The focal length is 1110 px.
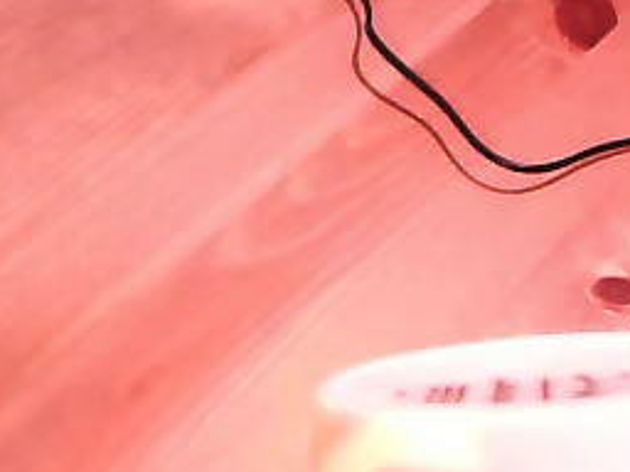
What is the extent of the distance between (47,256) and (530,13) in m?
0.21

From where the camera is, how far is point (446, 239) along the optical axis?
1.280 ft

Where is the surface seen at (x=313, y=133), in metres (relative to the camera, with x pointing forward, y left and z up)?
(0.422, 0.000, 0.037)

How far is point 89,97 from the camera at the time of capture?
0.43 meters

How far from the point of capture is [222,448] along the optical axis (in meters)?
0.35

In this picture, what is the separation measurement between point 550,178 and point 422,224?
0.172 feet

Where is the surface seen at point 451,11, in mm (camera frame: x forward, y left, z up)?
(459, -55, 90)

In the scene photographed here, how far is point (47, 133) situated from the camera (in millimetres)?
425

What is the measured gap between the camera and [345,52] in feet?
1.47

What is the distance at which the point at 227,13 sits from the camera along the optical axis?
1.510ft

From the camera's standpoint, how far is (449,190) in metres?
0.40

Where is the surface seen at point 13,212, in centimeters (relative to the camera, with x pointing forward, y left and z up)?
(40.4, 9.8, 0.6)

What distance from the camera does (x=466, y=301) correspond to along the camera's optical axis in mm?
375

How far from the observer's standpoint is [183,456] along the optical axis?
0.34 m

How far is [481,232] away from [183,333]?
0.350ft

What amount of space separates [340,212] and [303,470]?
100 millimetres

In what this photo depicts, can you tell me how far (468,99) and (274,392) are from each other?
14.4 centimetres

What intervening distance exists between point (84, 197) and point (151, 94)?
52mm
